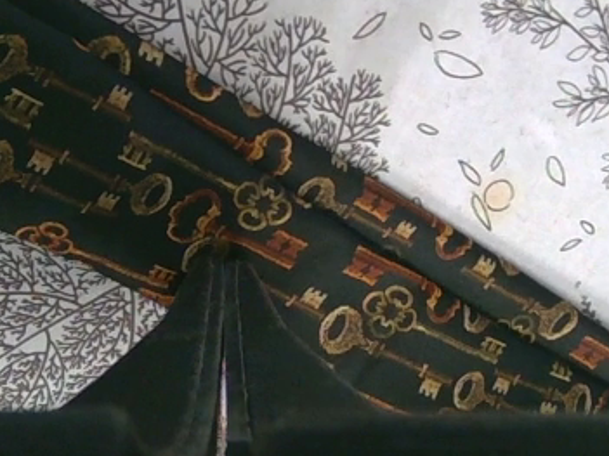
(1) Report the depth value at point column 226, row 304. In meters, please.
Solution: 0.117
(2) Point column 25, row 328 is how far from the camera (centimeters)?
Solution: 14.8
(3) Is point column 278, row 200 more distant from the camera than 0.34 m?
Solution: no
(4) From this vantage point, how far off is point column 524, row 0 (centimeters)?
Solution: 15.0
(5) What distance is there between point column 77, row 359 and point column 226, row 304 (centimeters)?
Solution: 5.4
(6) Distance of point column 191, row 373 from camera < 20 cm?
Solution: yes
